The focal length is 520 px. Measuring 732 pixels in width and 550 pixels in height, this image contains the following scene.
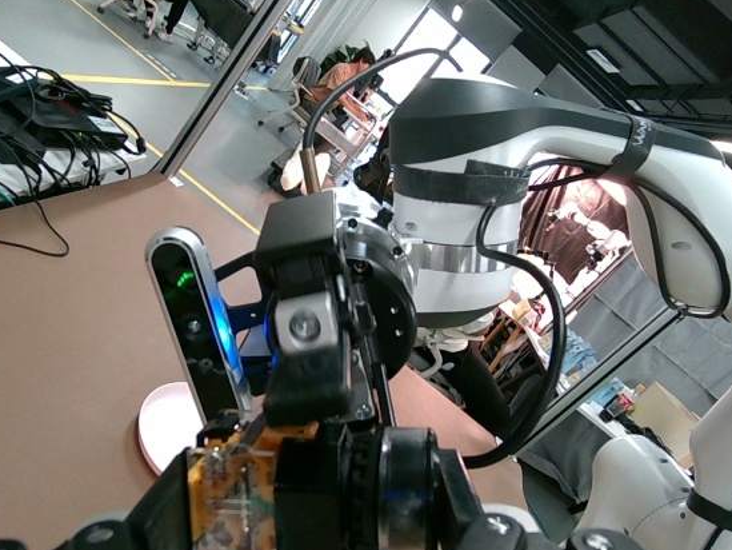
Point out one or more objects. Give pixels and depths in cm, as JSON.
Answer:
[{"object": "tan-gold block", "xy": [235, 503], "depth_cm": 12.8}]

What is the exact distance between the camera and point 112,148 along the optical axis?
3.833 feet

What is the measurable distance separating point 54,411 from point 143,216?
0.559 m

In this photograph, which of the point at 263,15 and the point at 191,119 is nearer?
the point at 263,15

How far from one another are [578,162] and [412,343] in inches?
9.35

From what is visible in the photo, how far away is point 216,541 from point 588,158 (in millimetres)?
365

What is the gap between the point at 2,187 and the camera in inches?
32.98

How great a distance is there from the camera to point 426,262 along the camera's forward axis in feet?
1.292

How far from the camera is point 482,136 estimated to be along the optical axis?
1.166 ft

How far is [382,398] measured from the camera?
24.2 centimetres

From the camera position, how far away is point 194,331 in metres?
0.160

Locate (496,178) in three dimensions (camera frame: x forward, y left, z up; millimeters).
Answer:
(365, -91, 68)

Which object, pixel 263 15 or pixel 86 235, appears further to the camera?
pixel 263 15

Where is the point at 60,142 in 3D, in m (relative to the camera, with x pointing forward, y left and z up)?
(1.023, 0.619, 0.269)

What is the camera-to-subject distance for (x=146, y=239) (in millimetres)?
1012

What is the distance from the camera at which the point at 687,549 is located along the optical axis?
57.4 cm

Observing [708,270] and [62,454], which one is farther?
[62,454]

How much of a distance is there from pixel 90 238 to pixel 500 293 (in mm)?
769
